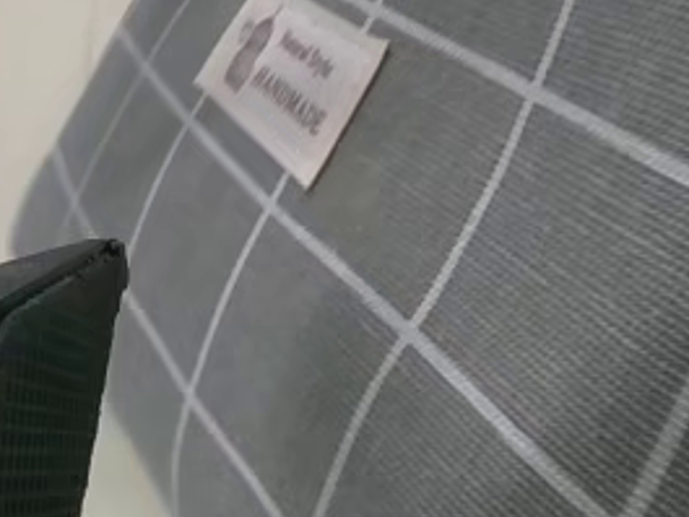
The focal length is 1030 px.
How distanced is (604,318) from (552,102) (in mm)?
28

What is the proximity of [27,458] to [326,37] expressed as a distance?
99mm

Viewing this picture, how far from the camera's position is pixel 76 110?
24.3cm

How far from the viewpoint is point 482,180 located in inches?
4.83

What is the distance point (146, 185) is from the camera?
0.658 ft

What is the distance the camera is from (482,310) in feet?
0.382

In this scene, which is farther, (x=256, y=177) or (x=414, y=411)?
(x=256, y=177)

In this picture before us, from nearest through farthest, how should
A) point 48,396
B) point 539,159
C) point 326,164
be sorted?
point 48,396 < point 539,159 < point 326,164

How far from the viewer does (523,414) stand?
0.351ft

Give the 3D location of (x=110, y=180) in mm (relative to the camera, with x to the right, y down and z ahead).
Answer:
(-49, -16, 215)

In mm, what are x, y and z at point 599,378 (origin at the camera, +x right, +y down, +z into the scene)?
(25, 12, 100)

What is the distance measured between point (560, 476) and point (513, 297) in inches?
0.81

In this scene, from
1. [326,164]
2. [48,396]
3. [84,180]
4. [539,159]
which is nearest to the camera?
[48,396]

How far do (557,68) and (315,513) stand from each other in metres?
0.064

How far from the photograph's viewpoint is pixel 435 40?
5.46 inches

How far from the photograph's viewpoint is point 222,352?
16.2 centimetres

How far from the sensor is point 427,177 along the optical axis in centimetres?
13.2

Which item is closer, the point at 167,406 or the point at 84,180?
the point at 167,406

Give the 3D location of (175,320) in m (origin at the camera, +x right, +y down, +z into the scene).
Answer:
(-0.029, 0.010, 0.176)

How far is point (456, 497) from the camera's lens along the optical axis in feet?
0.370

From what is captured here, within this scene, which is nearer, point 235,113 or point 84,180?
point 235,113

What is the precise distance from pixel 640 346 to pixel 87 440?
0.169ft
